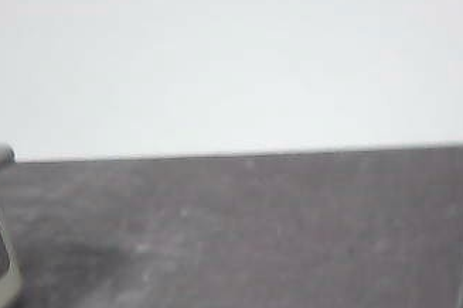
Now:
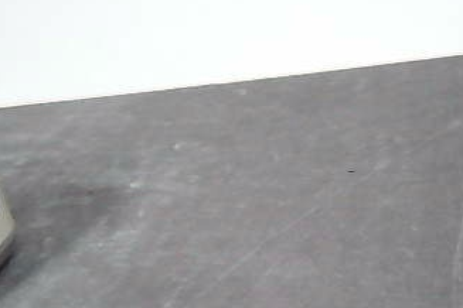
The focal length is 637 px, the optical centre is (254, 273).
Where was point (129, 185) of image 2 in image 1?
[135, 249]
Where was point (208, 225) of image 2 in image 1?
[211, 294]
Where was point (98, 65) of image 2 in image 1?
[112, 130]
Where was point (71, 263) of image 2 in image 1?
out of view
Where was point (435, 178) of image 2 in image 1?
[431, 263]
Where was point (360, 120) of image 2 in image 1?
[361, 201]
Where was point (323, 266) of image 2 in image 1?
out of view
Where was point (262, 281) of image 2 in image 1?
out of view
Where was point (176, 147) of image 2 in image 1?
[183, 214]
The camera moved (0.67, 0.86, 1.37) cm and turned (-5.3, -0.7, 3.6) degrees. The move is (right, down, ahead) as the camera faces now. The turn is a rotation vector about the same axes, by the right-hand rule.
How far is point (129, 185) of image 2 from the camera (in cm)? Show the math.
Same point in image 1: (135, 249)
Lens distortion: small
Corrected for the turn = (135, 249) rotated by (5.3, 0.7, -3.6) degrees = (139, 197)
Disparity in y = 197 - 185 = 12 px
Pixels from centre = 197 - 273 = -76 px
Depth = (focal length * move down - pixels from centre * move ahead) / disparity = (637 * 0.86 - (-76) * 1.37) / 12 = (547.82 - (-104.12)) / 12 = 651.94 / 12 = 54.3 cm
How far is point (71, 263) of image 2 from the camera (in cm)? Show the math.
Same point in image 1: out of view, so can't triangulate
Estimated depth: about 44.6 cm
